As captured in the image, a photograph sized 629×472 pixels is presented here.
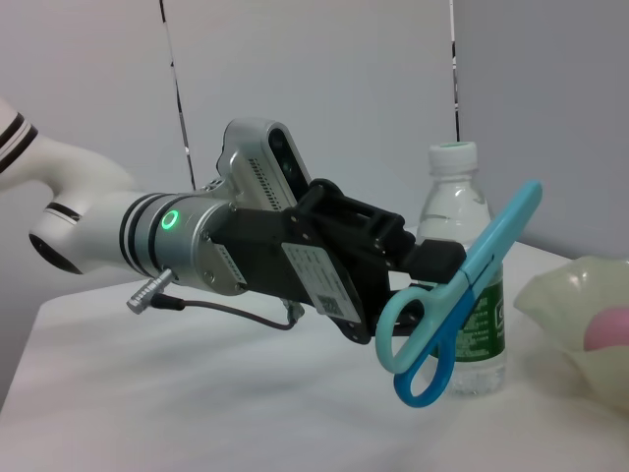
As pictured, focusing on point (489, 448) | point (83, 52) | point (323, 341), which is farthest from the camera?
point (83, 52)

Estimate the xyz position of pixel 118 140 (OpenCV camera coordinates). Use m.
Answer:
(-0.262, -0.126, 0.774)

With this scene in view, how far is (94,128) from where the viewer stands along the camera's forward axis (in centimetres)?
76.3

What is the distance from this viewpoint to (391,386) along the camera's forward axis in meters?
0.451

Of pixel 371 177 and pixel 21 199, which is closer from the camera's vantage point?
pixel 21 199

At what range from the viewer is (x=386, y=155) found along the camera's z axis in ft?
2.890

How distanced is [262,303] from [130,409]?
0.221 meters

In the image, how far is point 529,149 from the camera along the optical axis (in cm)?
75.2

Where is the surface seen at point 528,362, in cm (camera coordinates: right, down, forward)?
(16.1, 9.7, 46.6)

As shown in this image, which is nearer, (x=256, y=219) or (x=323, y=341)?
(x=256, y=219)

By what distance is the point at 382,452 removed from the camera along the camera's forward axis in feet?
1.226

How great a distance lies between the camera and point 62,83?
2.431 feet

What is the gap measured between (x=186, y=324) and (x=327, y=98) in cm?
38.7

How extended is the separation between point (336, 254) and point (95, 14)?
60.4 cm

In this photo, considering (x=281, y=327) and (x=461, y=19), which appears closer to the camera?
(x=281, y=327)

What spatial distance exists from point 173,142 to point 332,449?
529 mm

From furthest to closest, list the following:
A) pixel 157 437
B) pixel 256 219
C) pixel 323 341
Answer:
pixel 323 341, pixel 157 437, pixel 256 219

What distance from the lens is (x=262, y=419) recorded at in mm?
427

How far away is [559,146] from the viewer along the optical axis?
0.698 metres

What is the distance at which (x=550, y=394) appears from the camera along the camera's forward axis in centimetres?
41.8

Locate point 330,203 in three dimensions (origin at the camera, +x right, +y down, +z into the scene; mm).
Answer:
(5, -17, 284)

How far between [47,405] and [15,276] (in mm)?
349

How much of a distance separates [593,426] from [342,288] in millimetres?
205
